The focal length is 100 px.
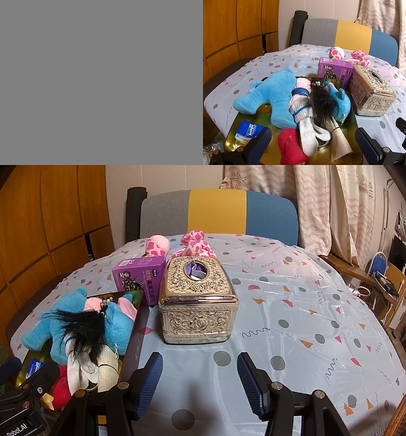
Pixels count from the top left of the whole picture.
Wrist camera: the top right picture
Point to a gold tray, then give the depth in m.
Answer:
[351,162], 0.144 m

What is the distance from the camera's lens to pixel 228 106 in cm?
28.5

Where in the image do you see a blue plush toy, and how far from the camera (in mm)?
(271, 96), 229 mm

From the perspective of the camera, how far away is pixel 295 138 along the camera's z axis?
18.5 centimetres

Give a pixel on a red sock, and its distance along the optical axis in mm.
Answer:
(290, 147), 154 mm

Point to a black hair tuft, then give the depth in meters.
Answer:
(322, 103), 0.183 meters

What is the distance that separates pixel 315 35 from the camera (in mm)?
1018

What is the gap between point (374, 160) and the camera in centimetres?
4.5

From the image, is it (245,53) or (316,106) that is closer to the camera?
(316,106)

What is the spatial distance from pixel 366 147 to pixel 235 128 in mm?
254

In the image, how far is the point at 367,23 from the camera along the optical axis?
0.874m

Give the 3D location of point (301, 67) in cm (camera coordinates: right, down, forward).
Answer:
(-1.6, -7.8, 51.6)

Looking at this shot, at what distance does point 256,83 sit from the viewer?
0.268 metres

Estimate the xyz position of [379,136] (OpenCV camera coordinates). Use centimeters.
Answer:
(20.9, 14.4, 18.8)

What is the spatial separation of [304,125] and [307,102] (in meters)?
0.050

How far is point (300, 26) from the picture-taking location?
110.5 cm

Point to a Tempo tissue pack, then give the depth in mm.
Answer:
[248, 130], 179 mm

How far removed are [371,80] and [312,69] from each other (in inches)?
12.02

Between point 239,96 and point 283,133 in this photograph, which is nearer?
point 283,133

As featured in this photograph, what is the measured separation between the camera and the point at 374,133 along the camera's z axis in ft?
0.652

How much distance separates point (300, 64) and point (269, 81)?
1.027 ft

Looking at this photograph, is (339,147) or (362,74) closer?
(339,147)

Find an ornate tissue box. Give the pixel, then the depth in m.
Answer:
(370,90), 0.214 m
